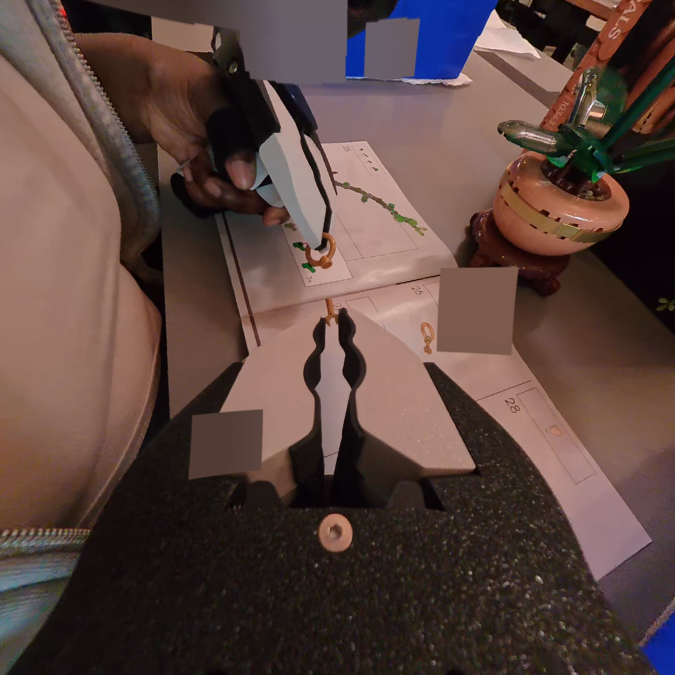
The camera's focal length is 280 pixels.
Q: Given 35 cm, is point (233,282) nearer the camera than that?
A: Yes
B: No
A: A
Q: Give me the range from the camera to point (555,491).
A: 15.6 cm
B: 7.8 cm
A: A
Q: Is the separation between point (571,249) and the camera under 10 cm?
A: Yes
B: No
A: B
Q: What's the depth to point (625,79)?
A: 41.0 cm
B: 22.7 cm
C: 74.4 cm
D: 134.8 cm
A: B
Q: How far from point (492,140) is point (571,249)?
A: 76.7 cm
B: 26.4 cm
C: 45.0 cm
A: B
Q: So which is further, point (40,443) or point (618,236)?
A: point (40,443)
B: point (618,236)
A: B
